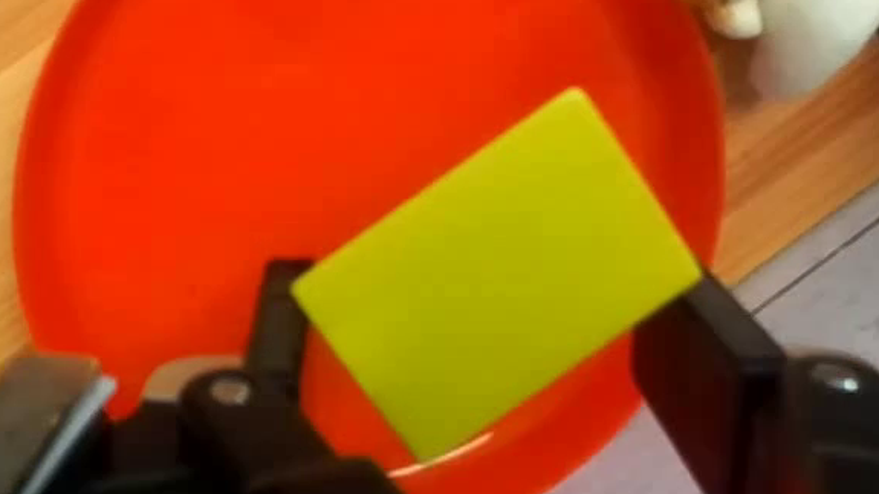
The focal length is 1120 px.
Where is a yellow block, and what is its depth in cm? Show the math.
Pixel: (525, 257)
Edge pixels: (354, 377), (641, 179)
Apparent size = √((641 − 354)² + (377 − 179)²) = 349 px
True size ≈ 4.6 cm
Distance from the camera = focal length × true size ÷ apparent size = 1120 × 4.6 ÷ 349 = 14.8 cm
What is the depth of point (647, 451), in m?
0.295
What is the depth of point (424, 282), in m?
0.147
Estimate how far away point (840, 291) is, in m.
0.289
